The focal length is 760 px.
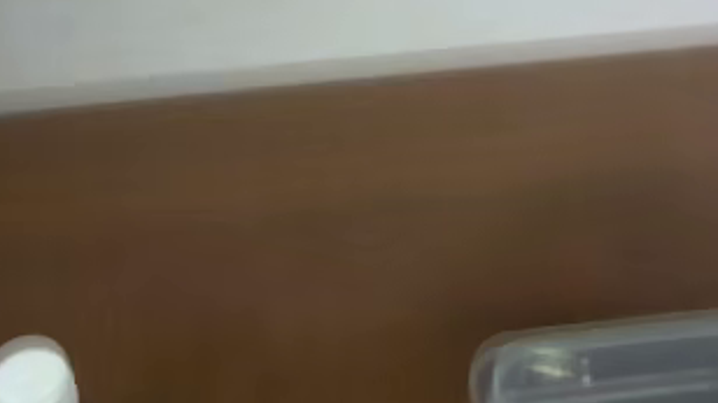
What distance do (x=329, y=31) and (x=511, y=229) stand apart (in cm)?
21.4

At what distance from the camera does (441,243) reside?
0.471 meters

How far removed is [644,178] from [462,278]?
0.157 meters

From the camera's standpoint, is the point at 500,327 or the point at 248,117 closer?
the point at 500,327

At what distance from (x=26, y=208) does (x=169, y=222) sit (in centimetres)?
9.8

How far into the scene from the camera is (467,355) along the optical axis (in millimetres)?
408

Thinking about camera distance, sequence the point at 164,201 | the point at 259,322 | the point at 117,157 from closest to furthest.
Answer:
the point at 259,322, the point at 164,201, the point at 117,157

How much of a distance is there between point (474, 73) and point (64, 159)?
0.321 meters

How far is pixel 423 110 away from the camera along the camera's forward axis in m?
0.575

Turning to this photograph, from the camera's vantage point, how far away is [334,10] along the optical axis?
0.577 m

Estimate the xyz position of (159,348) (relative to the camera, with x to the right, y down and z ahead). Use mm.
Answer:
(-107, 79, 396)

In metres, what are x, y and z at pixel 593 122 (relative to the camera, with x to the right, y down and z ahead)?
(0.162, -0.056, 0.573)

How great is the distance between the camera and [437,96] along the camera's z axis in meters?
0.589

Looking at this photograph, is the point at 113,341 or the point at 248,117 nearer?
the point at 113,341

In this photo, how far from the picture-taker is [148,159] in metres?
0.516

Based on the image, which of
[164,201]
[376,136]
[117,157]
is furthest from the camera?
[376,136]

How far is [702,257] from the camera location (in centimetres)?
47.6

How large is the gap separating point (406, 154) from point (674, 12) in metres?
0.268

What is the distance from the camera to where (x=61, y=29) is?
534mm

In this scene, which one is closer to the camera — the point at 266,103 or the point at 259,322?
the point at 259,322

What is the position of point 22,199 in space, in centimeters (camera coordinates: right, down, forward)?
(-22.5, -0.2, 47.7)

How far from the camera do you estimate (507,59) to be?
632mm

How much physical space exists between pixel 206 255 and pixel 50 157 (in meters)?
0.155
